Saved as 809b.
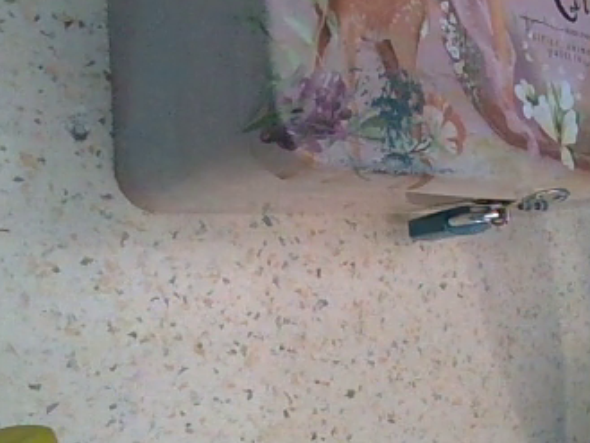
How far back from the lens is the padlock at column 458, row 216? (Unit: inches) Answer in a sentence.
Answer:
The depth of the padlock at column 458, row 216 is 10 inches.
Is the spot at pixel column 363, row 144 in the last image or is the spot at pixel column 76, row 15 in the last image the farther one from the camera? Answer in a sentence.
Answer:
For the spot at pixel column 363, row 144 in the last image versus the spot at pixel column 76, row 15 in the last image, the deeper object is the spot at pixel column 76, row 15 in the last image.
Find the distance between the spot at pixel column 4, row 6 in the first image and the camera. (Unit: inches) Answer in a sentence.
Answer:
The distance from the camera to the spot at pixel column 4, row 6 in the first image is 8 inches.
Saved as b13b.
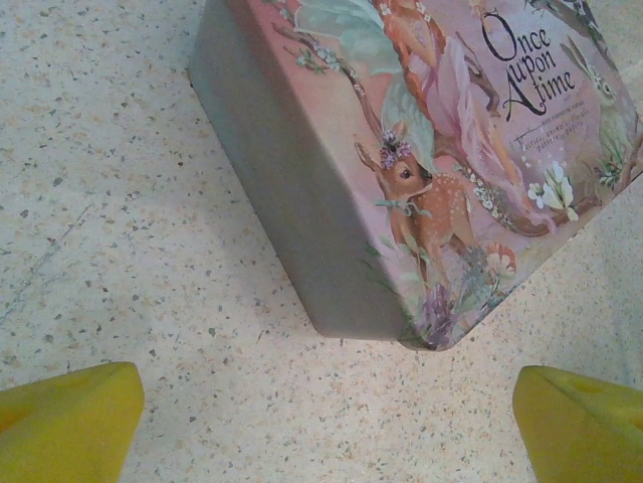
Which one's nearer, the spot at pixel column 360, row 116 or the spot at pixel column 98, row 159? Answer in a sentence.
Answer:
Looking at the spot at pixel column 360, row 116 and the spot at pixel column 98, row 159, what sits nearer the lens is the spot at pixel column 360, row 116.
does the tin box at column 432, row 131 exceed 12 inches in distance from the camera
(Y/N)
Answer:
N
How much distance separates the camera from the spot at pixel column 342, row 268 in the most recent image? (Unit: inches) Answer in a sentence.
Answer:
The range from the camera to the spot at pixel column 342, row 268 in the most recent image is 6 inches.
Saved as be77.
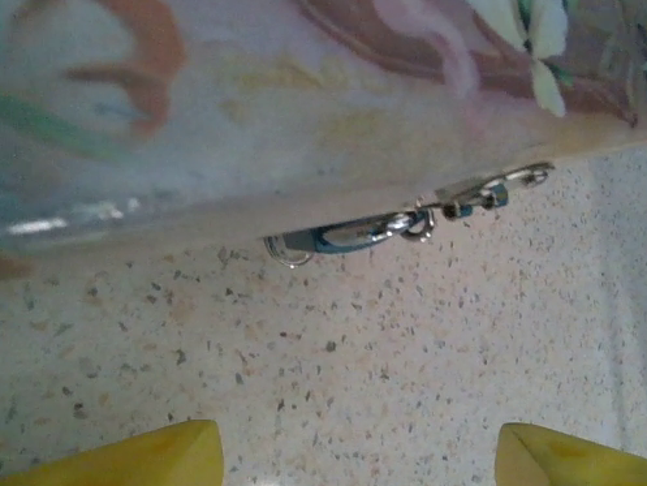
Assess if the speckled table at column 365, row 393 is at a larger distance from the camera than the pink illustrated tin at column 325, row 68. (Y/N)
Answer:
Y
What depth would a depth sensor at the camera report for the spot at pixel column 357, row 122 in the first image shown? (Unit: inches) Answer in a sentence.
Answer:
The range from the camera to the spot at pixel column 357, row 122 in the first image shown is 7 inches.
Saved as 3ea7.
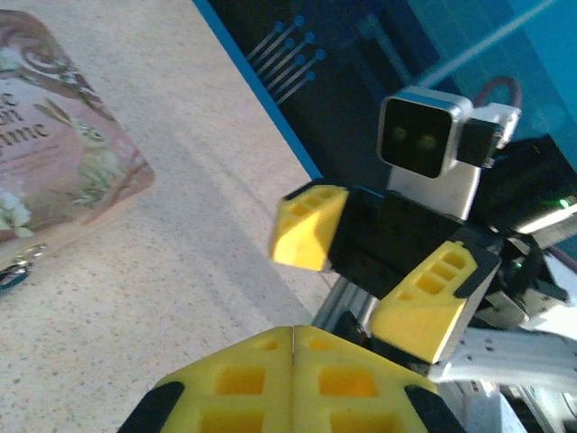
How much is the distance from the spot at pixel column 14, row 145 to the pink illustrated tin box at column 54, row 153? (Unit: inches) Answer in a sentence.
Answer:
Measured in 3D, the distance from the spot at pixel column 14, row 145 to the pink illustrated tin box at column 54, row 153 is 1 inch.
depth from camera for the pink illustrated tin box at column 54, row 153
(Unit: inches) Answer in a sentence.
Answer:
The pink illustrated tin box at column 54, row 153 appears at a camera distance of 10 inches.
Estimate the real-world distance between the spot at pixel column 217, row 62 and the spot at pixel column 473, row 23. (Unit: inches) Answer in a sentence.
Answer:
The distance from the spot at pixel column 217, row 62 to the spot at pixel column 473, row 23 is 17 inches.
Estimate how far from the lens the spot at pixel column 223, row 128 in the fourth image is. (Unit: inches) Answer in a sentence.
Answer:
Measured from the camera, the spot at pixel column 223, row 128 in the fourth image is 22 inches away.
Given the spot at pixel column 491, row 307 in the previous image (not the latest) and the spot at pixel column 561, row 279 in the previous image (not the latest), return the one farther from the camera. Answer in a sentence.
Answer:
Measured from the camera, the farther of the spot at pixel column 491, row 307 in the previous image (not the latest) and the spot at pixel column 561, row 279 in the previous image (not the latest) is the spot at pixel column 561, row 279 in the previous image (not the latest).
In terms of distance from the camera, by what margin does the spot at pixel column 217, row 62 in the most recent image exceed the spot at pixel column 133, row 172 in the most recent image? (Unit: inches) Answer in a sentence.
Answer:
The depth gap between the spot at pixel column 133, row 172 in the most recent image and the farther spot at pixel column 217, row 62 in the most recent image is 13 inches.
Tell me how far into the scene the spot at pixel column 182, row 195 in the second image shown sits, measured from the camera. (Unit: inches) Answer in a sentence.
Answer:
The depth of the spot at pixel column 182, row 195 in the second image shown is 8 inches.
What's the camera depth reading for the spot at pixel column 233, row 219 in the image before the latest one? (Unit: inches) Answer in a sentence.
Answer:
The spot at pixel column 233, row 219 in the image before the latest one lies at roughly 2 inches from the camera.
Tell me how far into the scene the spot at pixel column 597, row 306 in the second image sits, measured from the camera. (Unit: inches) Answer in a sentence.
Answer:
The camera sees the spot at pixel column 597, row 306 in the second image at a depth of 14 inches.
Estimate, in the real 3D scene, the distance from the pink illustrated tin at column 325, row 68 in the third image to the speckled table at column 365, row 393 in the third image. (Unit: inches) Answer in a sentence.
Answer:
distance from the pink illustrated tin at column 325, row 68 in the third image to the speckled table at column 365, row 393 in the third image is roughly 5 inches
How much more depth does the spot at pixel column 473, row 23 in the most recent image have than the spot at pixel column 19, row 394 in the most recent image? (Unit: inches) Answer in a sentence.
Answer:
With the spot at pixel column 19, row 394 in the most recent image set to zero depth, the spot at pixel column 473, row 23 in the most recent image sits at 11 inches.
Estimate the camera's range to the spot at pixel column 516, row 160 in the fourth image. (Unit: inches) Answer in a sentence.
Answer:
Measured from the camera, the spot at pixel column 516, row 160 in the fourth image is 9 inches away.
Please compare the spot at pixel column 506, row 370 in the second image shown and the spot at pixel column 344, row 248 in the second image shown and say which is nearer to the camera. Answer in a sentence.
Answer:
From the camera's viewpoint, the closer of the spot at pixel column 506, row 370 in the second image shown and the spot at pixel column 344, row 248 in the second image shown is the spot at pixel column 344, row 248 in the second image shown.
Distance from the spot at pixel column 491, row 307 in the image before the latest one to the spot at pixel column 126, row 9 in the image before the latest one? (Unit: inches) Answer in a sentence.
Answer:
The Euclidean distance from the spot at pixel column 126, row 9 in the image before the latest one to the spot at pixel column 491, row 307 in the image before the latest one measures 7 inches.
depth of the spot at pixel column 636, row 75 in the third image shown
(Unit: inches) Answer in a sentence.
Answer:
The camera depth at the spot at pixel column 636, row 75 in the third image shown is 4 inches.
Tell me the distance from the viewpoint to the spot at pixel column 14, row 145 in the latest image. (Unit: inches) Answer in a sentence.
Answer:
Along the camera's viewing axis, the spot at pixel column 14, row 145 in the latest image is 10 inches out.
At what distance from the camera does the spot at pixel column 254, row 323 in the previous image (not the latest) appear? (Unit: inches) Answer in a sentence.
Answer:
The distance between the lens and the spot at pixel column 254, row 323 in the previous image (not the latest) is 5 inches.
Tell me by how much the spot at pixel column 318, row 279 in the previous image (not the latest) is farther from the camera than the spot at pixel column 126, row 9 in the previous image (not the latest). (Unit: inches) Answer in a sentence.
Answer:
The spot at pixel column 318, row 279 in the previous image (not the latest) sits deeper in the scene than the spot at pixel column 126, row 9 in the previous image (not the latest), by 4 inches.
